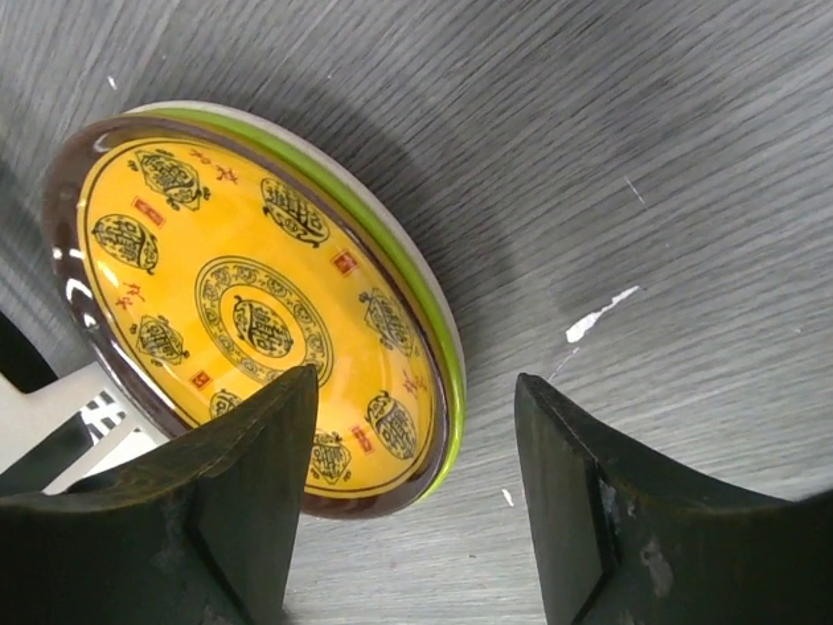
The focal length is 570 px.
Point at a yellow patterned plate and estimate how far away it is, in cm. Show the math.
Location: (228, 287)
Edges: (93, 125), (399, 506)
Span in the image = sqrt((399 - 93)**2 + (506 - 125)**2) = 489 px
Real span ~ 14.6 cm
Depth = focal length * real span / span in the image = 570 * 14.6 / 489 = 17.0 cm
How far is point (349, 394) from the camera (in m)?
0.193
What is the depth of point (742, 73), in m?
0.112
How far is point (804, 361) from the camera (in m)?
0.139
